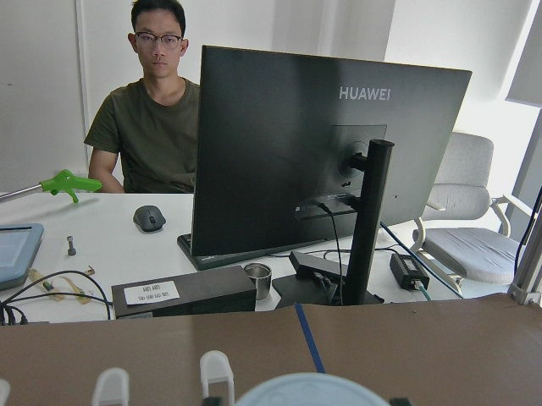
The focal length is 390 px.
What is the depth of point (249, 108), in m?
0.542
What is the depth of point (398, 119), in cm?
67.6
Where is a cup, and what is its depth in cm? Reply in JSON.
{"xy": [258, 272], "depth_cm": 77.5}
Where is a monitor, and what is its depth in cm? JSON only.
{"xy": [286, 117], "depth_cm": 57.3}
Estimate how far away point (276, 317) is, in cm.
54.8
